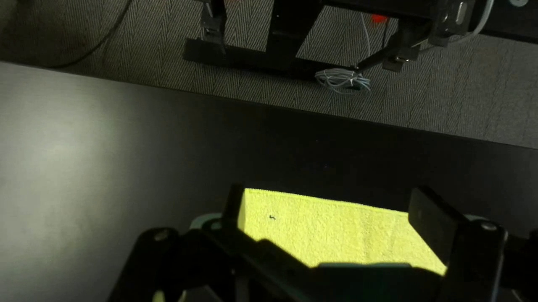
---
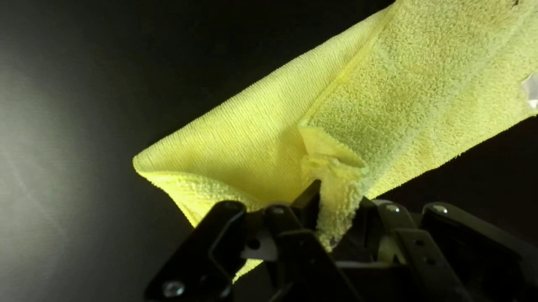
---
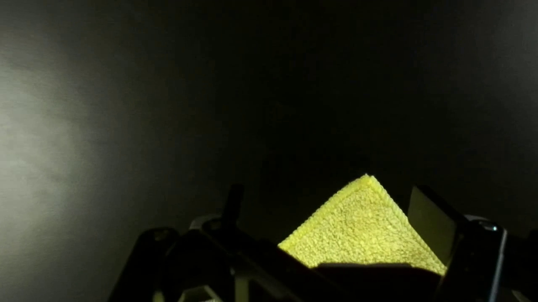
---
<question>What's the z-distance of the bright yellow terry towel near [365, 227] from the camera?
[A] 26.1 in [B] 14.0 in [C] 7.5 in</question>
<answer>[C]</answer>
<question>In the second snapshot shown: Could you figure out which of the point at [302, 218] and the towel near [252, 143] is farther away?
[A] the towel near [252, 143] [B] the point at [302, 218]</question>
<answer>[A]</answer>
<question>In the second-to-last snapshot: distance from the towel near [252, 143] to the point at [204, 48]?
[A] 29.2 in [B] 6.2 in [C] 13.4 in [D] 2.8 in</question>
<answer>[D]</answer>
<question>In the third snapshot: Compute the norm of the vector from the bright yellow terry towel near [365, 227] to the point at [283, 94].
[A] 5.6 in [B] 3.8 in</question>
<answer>[B]</answer>
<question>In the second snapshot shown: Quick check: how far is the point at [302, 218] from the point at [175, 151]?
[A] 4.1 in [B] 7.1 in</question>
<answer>[A]</answer>
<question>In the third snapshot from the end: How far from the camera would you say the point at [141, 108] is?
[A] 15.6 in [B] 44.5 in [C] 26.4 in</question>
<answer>[A]</answer>
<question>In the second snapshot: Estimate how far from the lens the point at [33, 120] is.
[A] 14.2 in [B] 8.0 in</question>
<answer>[B]</answer>
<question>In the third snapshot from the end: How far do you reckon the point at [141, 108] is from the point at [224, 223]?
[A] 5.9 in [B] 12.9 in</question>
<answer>[B]</answer>
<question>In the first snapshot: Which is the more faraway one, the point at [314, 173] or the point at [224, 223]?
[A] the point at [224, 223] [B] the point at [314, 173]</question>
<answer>[B]</answer>
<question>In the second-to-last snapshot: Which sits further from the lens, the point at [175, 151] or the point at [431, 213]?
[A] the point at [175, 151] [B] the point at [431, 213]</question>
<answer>[A]</answer>
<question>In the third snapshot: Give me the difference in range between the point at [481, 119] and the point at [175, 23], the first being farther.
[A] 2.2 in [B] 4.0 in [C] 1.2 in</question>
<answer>[C]</answer>
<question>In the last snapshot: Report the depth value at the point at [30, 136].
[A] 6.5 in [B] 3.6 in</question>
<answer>[A]</answer>
